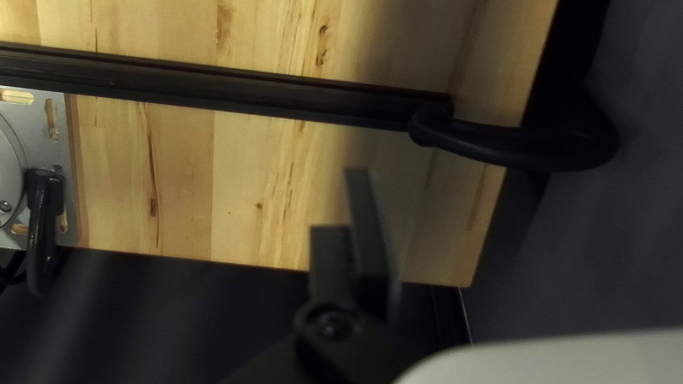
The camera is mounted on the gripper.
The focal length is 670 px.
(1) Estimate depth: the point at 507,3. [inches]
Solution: 15.2 inches or so.
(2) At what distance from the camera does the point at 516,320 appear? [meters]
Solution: Looks like 0.608 meters.
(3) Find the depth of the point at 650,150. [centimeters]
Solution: Maybe 44.4 centimeters.
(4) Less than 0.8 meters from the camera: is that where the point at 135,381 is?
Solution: yes
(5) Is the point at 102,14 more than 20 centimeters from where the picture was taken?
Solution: yes
